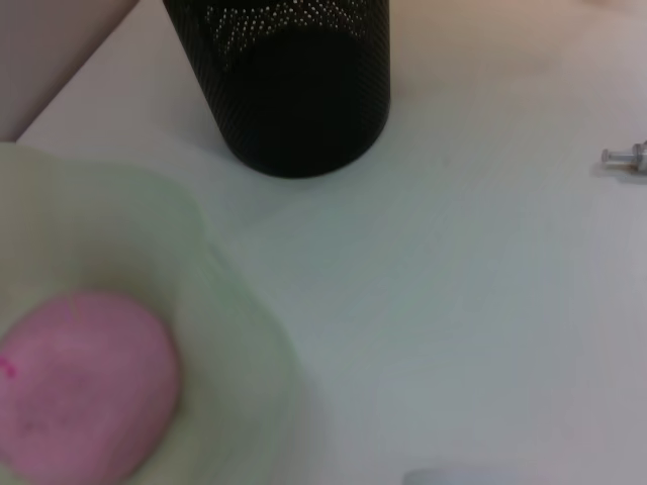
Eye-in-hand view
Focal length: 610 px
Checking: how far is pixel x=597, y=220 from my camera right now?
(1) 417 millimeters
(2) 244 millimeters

2

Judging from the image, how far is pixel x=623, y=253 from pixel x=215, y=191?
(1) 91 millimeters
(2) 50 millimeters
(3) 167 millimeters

3

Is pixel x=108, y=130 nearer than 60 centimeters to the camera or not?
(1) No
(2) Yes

2

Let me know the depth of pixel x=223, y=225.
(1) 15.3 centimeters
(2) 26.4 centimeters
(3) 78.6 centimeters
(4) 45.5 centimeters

2

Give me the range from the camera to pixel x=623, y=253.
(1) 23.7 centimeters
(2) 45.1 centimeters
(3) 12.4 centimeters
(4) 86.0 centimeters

1

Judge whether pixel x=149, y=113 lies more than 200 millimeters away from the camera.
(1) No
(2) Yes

2

